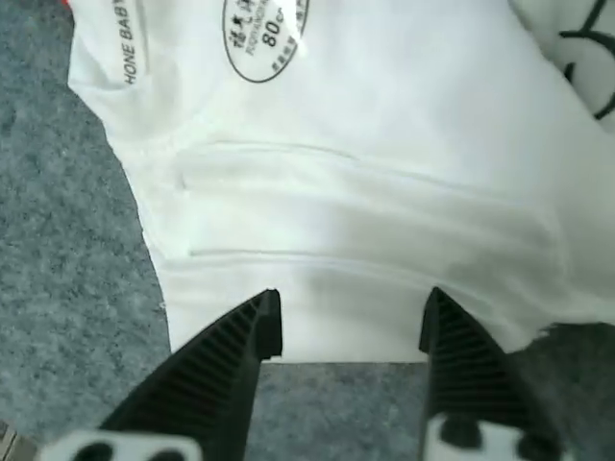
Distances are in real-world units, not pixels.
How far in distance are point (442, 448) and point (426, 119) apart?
0.099 m

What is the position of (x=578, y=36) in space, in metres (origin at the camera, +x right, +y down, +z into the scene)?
(0.080, -0.057, 0.127)

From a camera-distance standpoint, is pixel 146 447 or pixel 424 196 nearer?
pixel 146 447

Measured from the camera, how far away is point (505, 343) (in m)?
0.145

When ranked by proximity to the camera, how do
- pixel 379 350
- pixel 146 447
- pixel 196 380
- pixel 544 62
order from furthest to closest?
pixel 379 350 > pixel 544 62 > pixel 196 380 > pixel 146 447

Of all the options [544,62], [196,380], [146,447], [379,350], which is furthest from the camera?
[379,350]

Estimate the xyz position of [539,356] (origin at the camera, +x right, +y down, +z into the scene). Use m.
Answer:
(0.078, 0.042, 0.145)

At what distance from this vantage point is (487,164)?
0.137 m

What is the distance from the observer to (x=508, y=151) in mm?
135

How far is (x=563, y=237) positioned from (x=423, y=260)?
4.3cm

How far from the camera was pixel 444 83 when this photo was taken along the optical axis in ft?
0.443

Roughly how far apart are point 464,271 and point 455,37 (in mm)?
74

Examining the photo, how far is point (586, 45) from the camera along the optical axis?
12.5 centimetres

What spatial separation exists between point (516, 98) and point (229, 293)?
120mm

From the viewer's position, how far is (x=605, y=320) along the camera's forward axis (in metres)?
0.138

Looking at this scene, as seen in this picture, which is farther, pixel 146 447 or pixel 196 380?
pixel 196 380

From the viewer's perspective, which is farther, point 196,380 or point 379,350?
point 379,350

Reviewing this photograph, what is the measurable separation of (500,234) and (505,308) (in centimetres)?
2.5

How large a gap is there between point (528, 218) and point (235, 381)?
102 mm

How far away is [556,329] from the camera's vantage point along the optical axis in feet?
0.467

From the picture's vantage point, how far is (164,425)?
0.268 feet

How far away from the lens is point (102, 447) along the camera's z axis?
0.234ft

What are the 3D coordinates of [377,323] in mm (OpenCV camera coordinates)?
(26, 33, 155)
